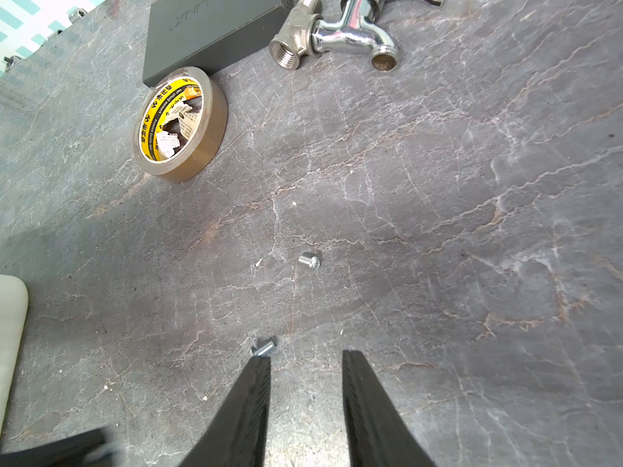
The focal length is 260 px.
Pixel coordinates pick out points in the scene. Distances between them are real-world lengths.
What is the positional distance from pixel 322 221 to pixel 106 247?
0.237m

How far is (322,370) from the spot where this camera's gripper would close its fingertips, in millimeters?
69

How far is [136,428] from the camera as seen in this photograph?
0.203 metres

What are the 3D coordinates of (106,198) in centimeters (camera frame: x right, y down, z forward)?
(-22.9, -3.6, 28.5)

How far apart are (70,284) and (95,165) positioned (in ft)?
0.434

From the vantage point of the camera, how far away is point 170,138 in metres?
0.247

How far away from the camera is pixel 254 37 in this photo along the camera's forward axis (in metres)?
0.228

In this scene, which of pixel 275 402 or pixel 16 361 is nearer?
pixel 275 402

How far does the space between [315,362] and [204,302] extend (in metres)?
0.098

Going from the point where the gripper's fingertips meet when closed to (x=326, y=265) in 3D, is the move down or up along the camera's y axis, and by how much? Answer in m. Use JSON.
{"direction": "up", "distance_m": 0.029}

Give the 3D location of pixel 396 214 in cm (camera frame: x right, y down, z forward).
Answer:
(5.2, -1.1, 16.2)

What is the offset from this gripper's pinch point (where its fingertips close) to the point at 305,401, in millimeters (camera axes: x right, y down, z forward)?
(-2, 46, 63)

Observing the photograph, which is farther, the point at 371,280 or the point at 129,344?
the point at 129,344

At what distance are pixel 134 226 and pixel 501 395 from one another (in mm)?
305

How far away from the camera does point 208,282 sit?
8.11 inches

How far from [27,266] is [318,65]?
1.358ft

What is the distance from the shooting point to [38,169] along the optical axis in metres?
0.366

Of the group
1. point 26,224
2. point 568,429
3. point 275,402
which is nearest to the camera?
point 568,429

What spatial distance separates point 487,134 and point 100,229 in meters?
0.355

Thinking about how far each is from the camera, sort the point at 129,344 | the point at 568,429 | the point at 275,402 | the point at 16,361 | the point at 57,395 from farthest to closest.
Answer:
the point at 16,361 → the point at 57,395 → the point at 129,344 → the point at 275,402 → the point at 568,429

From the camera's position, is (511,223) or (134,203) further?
(134,203)

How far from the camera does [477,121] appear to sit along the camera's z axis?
0.507 ft

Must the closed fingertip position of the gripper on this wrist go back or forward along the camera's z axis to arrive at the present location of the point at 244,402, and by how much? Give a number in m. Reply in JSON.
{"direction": "back", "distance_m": 0.023}

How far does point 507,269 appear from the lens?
135 mm

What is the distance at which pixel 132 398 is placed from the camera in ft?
0.693

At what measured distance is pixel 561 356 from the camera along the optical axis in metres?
0.122

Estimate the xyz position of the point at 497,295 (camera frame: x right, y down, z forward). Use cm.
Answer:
(9.3, 2.9, 13.5)
